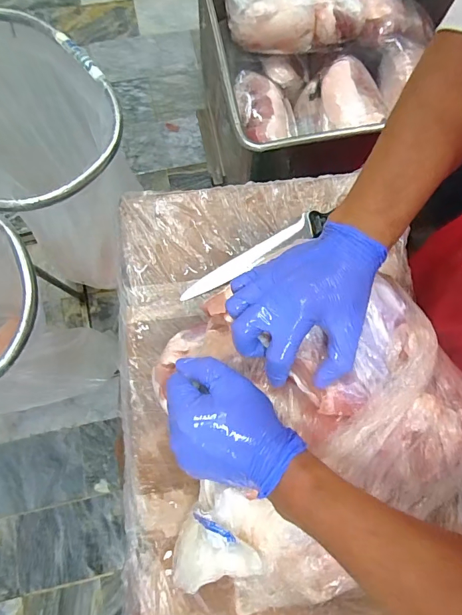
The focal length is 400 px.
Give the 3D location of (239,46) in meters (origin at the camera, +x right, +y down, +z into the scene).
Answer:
(0.020, -0.619, 0.920)

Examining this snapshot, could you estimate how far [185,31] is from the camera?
5.023 ft

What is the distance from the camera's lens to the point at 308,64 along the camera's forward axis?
0.963m

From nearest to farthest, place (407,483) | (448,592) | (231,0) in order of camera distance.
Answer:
1. (448,592)
2. (407,483)
3. (231,0)

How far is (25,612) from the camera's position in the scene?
106.6cm

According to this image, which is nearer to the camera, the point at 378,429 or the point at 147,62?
the point at 378,429

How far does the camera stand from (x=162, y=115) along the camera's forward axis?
1.450 meters

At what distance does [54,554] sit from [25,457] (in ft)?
0.866

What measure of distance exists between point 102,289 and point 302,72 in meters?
0.847

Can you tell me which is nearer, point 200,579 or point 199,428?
point 199,428

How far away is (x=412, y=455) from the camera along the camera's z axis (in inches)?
14.61

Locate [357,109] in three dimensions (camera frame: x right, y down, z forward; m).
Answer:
(0.273, -0.429, 0.851)

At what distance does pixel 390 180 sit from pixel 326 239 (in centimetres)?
7.3

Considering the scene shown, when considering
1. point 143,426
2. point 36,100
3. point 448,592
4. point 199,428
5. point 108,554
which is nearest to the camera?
point 448,592

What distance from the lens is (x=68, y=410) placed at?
120.4 centimetres

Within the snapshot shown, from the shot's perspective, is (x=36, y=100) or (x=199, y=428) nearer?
(x=199, y=428)

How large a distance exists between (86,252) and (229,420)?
752 mm

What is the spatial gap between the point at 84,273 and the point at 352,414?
914 millimetres

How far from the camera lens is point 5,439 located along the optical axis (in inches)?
45.61

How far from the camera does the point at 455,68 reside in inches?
11.96

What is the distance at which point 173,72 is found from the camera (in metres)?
1.493

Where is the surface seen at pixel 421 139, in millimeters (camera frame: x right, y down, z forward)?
(161, -142, 332)

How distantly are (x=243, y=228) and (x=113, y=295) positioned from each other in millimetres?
812
